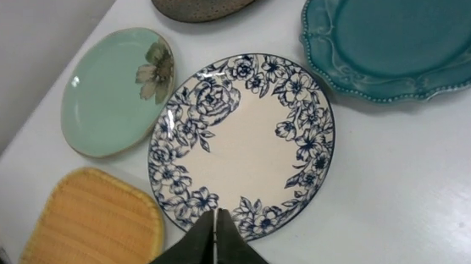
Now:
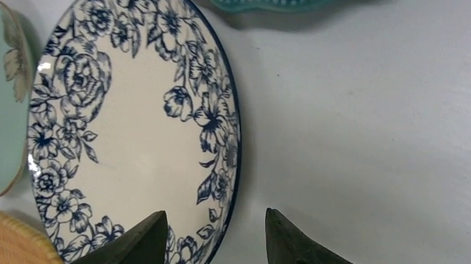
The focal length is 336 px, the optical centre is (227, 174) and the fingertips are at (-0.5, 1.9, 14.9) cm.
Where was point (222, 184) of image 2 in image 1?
[309, 178]
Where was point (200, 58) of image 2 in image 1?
[310, 110]
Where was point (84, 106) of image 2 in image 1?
[208, 115]
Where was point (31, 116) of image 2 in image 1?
[165, 110]
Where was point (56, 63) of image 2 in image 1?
[197, 84]
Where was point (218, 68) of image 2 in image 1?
[323, 117]
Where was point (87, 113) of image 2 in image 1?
[210, 120]
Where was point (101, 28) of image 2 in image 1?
[241, 75]
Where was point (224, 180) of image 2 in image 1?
[312, 176]
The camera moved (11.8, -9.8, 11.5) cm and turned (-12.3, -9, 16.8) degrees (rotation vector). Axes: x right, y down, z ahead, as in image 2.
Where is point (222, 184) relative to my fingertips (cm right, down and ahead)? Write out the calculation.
Same point in image 1: (309, 178)
Lens distortion: small
With the camera's turn undone = (309, 178) rotated by (12.3, 9, -16.8) degrees = (357, 70)
Disparity in x = 357 - 222 = 135 px
Pixels from centre = 357 - 227 = 130 px
Depth = (focal length · move right - pixels from centre · move ahead) / disparity = (336 · 11.8 - 130 · 11.5) / 135 = (3964.8 - 1495) / 135 = 2469.8 / 135 = 18.3 cm
Right of the camera = (x - centre x) · depth / focal length = (222 - 227) · 18.3 / 336 = -0.3 cm
Down from the camera = (y - centre y) · depth / focal length = (184 - 174) · 18.3 / 336 = 0.5 cm
From the fingertips = (right, down, depth) - fingertips = (-0.3, 0.5, 18.3) - (-0.5, 1.9, 14.9) = (0.2, -1.4, 3.4) cm
Between the fingers? no
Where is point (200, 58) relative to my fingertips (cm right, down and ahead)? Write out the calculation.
Same point in image 1: (310, 110)
Lens distortion: small
With the camera's turn undone = (310, 110) rotated by (12.3, 9, -16.8) degrees = (340, -7)
Disparity in x = 340 - 200 = 140 px
Pixels from centre = 340 - 227 = 113 px
Depth = (focal length · move right - pixels from centre · move ahead) / disparity = (336 · 11.8 - 113 · 11.5) / 140 = (3964.8 - 1299.5) / 140 = 2665.3 / 140 = 19.0 cm
Right of the camera = (x - centre x) · depth / focal length = (200 - 227) · 19.0 / 336 = -1.5 cm
Down from the camera = (y - centre y) · depth / focal length = (58 - 174) · 19.0 / 336 = -6.6 cm
From the fingertips = (right, down, depth) - fingertips = (-1.5, -6.6, 19.0) - (-0.5, 1.9, 14.9) = (-1.0, -8.5, 4.1) cm
Between the fingers? no
